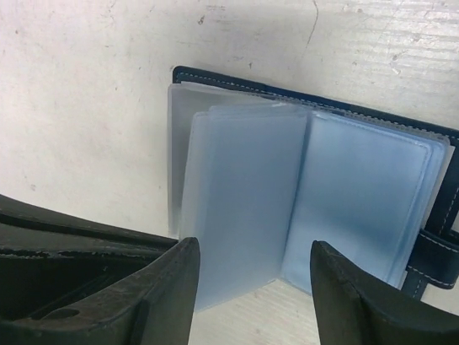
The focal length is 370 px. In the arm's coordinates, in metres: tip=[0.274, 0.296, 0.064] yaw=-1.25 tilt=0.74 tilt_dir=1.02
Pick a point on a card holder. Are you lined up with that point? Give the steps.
Card holder: pixel (443, 246)
Spot straight below the gripper: (299, 213)
Gap right in the picture: about 0.067 m
Gap up in the picture: about -0.003 m
Picture right, in the arm's axes = (cos(yaw), sin(yaw)) = (cos(-1.25), sin(-1.25)) = (0.315, -0.949)
Picture up, in the arm's axes = (-sin(yaw), cos(yaw)) = (0.949, 0.315)
Move = gap right * picture right + gap up * picture up = 0.067 * (0.315, -0.949) + (-0.003) * (0.949, 0.315) = (0.018, -0.065) m
New position = tip + move = (0.274, 0.296) + (0.018, -0.065) = (0.292, 0.231) m
Length of the move = sqrt(0.018^2 + (-0.065)^2) = 0.067 m
Lined up (within 0.02 m)? 0.067 >= 0.02, so no
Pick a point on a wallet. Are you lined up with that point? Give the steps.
Wallet: pixel (299, 169)
Spot straight below the gripper: (299, 213)
Gap right in the picture: about -0.001 m
Gap up in the picture: about 0.023 m
Picture right, in the arm's axes = (cos(yaw), sin(yaw)) = (cos(-1.25), sin(-1.25)) = (0.315, -0.949)
Picture up, in the arm's axes = (-sin(yaw), cos(yaw)) = (0.949, 0.315)
Move = gap right * picture right + gap up * picture up = -0.001 * (0.315, -0.949) + 0.023 * (0.949, 0.315) = (0.022, 0.008) m
New position = tip + move = (0.274, 0.296) + (0.022, 0.008) = (0.296, 0.304) m
Length of the move = sqrt(0.022^2 + 0.008^2) = 0.023 m
Lined up (within 0.02 m)? 0.023 >= 0.02, so no
